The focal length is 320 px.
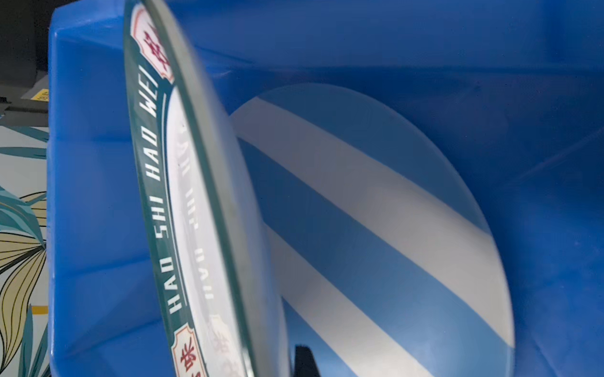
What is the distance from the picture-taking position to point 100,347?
0.255 m

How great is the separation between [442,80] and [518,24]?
0.057m

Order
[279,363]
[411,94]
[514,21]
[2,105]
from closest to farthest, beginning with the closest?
[279,363]
[514,21]
[411,94]
[2,105]

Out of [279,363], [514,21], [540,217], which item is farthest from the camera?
[540,217]

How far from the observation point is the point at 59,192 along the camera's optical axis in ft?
0.700

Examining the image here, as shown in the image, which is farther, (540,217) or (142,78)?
(142,78)

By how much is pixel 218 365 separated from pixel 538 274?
158 mm

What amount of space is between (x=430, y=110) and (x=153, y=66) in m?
0.124

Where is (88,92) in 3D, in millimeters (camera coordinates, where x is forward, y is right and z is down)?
(212, -147, -62)

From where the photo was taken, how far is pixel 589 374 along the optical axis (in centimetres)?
12.1

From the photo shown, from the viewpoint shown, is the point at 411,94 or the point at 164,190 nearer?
the point at 411,94

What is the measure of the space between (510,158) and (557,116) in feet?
0.063

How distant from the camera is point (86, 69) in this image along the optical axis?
207 mm

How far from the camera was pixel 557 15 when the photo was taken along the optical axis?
7.7 centimetres

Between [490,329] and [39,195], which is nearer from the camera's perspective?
[490,329]

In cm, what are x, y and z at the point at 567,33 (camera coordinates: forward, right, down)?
(8.7, 6.8, -3.8)

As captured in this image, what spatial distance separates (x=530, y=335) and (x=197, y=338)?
0.168 m

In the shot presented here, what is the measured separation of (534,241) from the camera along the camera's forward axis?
12.7 centimetres

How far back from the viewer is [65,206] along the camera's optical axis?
0.715 feet

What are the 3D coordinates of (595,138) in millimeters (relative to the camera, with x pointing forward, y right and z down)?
(115, 98, -16)

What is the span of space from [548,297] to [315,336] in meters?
0.106

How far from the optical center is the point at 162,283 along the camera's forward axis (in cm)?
22.3

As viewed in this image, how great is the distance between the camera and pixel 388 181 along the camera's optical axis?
0.482 ft
